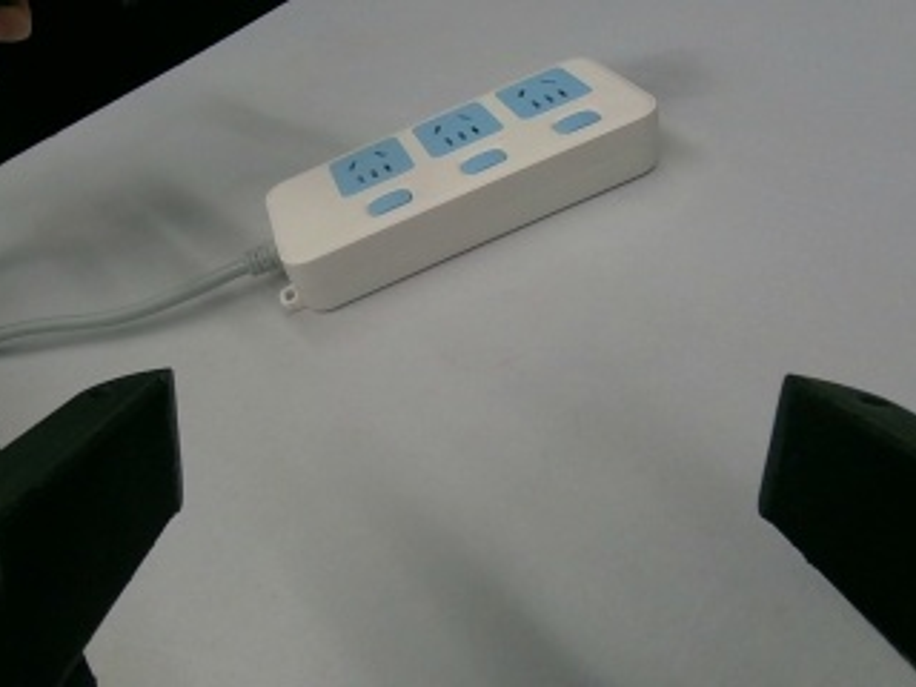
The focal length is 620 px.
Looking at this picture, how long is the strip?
16.4 centimetres

